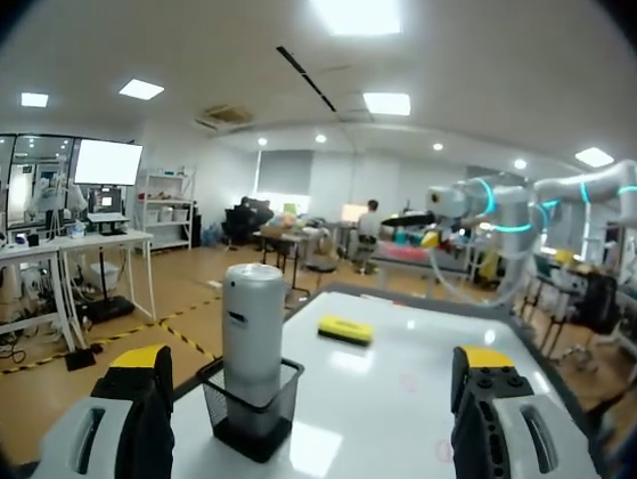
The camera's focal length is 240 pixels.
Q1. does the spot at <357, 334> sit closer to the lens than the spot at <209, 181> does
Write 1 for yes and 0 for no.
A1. 1

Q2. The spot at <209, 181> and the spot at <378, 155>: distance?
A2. ~387 cm.

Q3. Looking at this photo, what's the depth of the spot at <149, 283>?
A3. ~153 cm.

